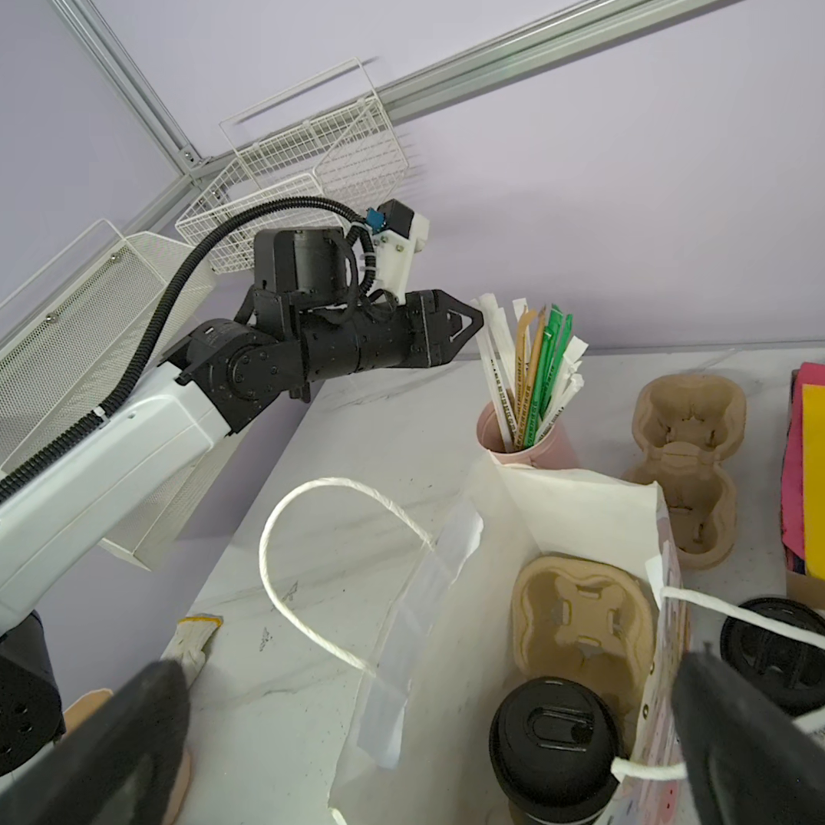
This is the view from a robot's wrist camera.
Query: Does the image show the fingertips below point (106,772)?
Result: No
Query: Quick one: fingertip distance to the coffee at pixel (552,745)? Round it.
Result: About 30 centimetres
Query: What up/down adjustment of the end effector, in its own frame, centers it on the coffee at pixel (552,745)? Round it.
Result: Down 26 centimetres
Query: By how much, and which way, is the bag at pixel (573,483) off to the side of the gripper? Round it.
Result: Right 10 centimetres
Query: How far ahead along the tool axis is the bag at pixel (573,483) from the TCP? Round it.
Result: About 20 centimetres
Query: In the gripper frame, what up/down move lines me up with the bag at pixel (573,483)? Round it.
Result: Down 11 centimetres
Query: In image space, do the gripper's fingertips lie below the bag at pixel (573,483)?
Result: Yes
